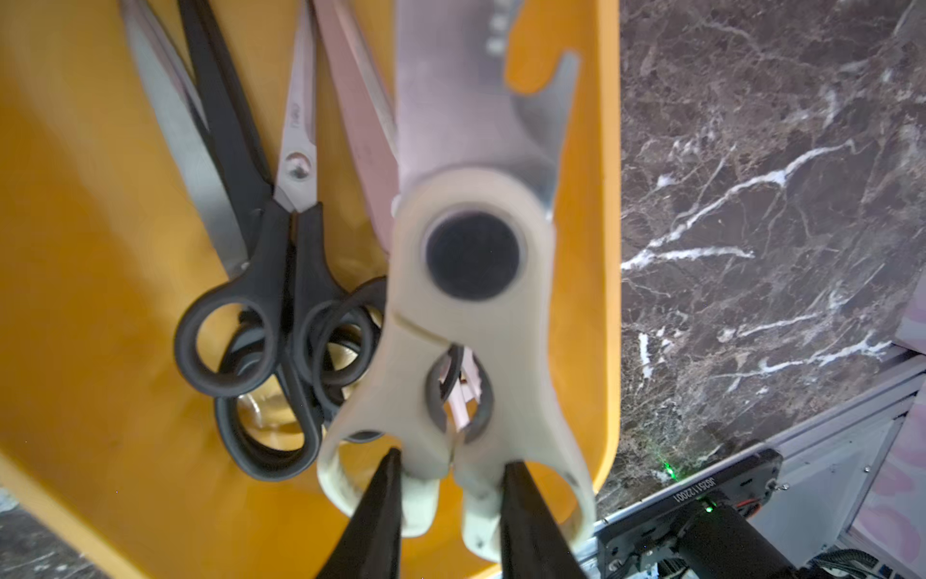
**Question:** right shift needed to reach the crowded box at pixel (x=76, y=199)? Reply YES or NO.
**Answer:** NO

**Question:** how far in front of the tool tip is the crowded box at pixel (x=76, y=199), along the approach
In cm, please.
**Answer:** About 4.3 cm.

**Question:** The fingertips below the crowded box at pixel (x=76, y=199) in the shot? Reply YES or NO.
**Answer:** YES.

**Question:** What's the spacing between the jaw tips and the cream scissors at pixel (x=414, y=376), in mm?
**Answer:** About 44 mm straight-line.

